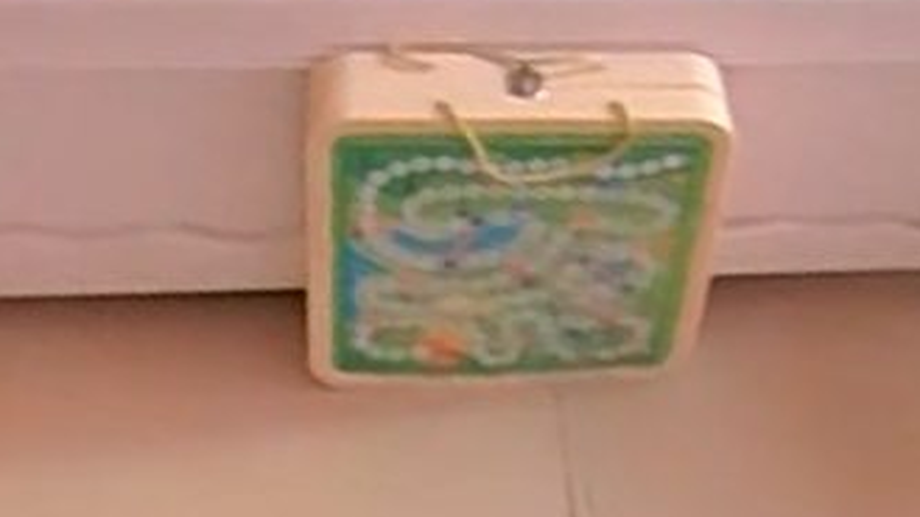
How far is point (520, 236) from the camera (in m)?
1.369
